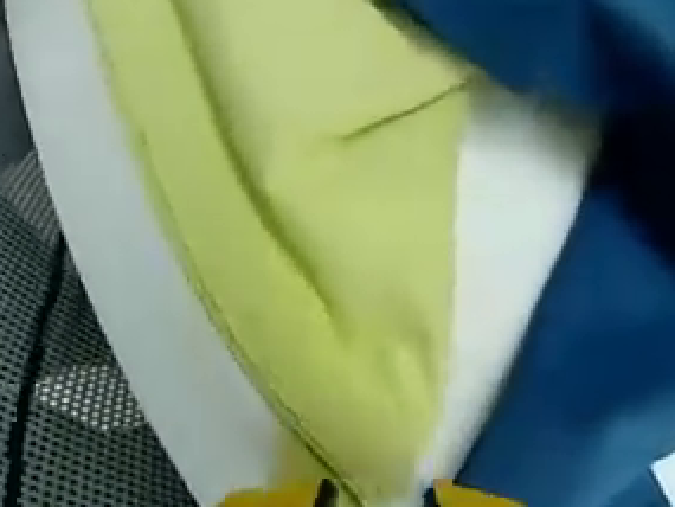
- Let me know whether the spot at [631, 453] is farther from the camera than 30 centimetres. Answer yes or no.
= No
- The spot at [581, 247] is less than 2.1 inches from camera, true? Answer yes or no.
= No
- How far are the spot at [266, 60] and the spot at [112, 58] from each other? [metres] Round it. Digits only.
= 0.07
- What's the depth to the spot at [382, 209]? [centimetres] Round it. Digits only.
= 14
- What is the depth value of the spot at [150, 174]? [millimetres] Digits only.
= 159
